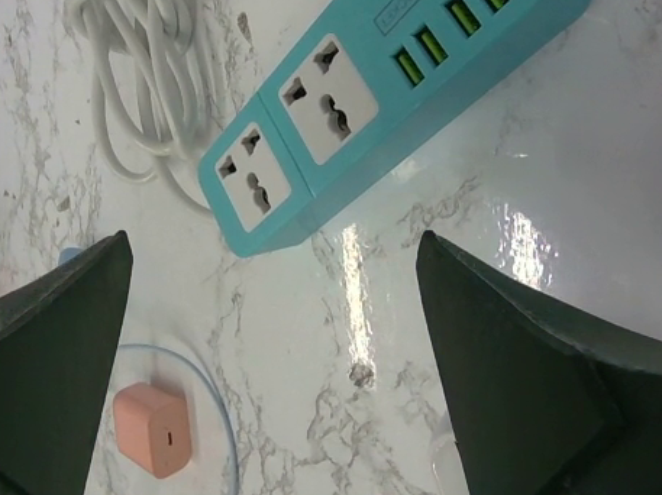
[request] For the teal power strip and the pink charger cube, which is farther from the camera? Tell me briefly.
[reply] It would be the pink charger cube.
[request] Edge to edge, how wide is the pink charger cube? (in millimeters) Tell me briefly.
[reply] 47 millimeters wide.
